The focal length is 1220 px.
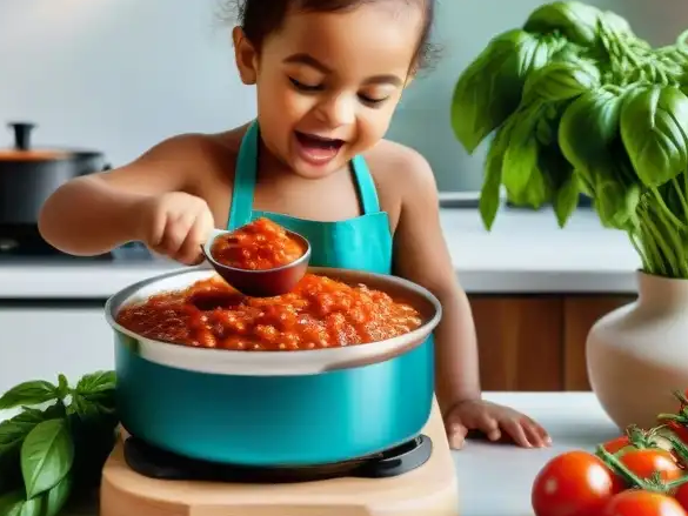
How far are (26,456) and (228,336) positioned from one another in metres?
0.19

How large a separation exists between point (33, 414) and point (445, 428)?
1.28ft

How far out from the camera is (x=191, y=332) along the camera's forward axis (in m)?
0.93

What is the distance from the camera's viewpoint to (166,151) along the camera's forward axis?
1333 millimetres

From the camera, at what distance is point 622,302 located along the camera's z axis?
80.6 inches

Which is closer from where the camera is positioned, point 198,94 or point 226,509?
point 226,509

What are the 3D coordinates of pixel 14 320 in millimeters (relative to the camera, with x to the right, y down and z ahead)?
(-542, 103, 1989)

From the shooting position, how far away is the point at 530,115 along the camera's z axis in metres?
1.15

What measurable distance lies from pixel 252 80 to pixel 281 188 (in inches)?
6.3

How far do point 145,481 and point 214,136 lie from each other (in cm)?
55

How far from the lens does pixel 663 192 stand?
1181 millimetres

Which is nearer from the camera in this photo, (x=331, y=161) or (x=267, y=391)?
(x=267, y=391)

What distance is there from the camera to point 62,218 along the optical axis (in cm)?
116

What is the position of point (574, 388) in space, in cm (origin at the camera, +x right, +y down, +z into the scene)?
(39, 22, 210)

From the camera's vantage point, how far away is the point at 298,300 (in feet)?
3.19

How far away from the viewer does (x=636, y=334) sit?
120 cm

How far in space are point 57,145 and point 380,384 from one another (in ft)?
6.11

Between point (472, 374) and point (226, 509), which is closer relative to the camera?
point (226, 509)

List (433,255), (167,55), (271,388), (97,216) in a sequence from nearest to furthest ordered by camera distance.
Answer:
(271,388)
(97,216)
(433,255)
(167,55)

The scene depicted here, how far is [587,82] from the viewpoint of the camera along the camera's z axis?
1107 mm

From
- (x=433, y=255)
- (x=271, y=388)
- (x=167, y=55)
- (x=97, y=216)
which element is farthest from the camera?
(x=167, y=55)

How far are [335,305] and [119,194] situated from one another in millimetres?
269

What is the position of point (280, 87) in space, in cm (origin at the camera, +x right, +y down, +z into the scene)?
(-6, -16, 113)
